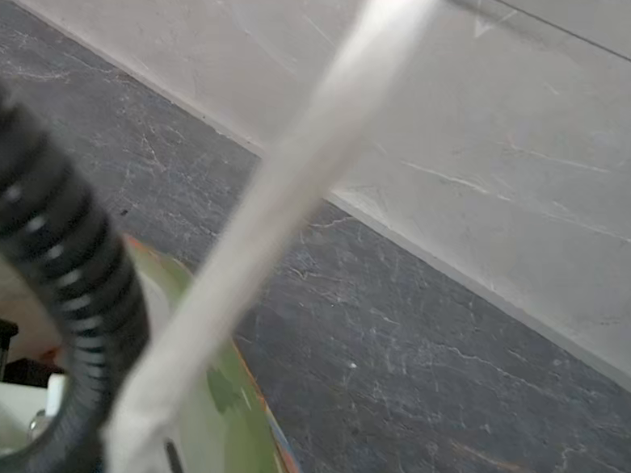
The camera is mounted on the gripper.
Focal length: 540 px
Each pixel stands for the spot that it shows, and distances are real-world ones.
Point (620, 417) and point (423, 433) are 198 millimetres apart.
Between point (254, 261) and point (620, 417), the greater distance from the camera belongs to point (620, 417).
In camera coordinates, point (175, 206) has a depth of 497 millimetres.
